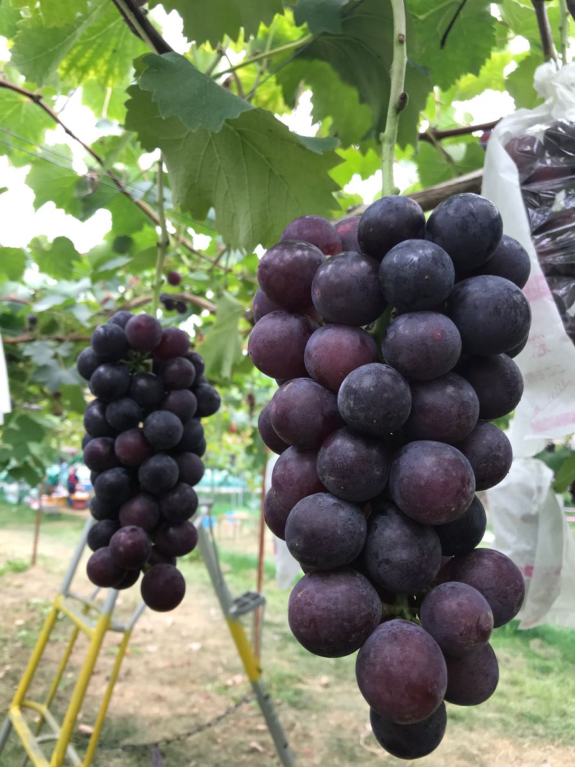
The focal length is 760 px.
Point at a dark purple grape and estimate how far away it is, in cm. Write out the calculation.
Location: (402, 672)
Opposite edges: (386, 621), (415, 721)
Apparent size = √((415 − 386)² + (721 − 621)²) = 104 px
Physical size ≈ 3.1 cm
Distance from the camera = focal length × physical size / apparent size = 760 × 3.1 / 104 = 22.7 cm
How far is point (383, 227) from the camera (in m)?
0.262
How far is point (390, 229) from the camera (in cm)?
26.1
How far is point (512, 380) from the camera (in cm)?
27.2
